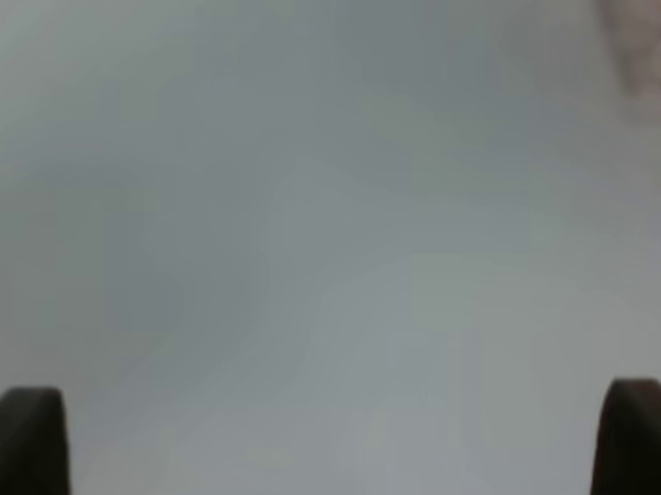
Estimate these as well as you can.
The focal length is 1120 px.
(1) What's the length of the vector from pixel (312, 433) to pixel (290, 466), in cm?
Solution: 1 centimeter
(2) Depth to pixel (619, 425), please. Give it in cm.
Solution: 12 centimeters
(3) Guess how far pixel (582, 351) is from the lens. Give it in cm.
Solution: 33 centimeters
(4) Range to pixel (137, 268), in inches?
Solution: 14 inches
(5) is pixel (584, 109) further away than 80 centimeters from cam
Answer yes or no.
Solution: no
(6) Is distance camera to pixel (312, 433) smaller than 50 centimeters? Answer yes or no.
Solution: yes
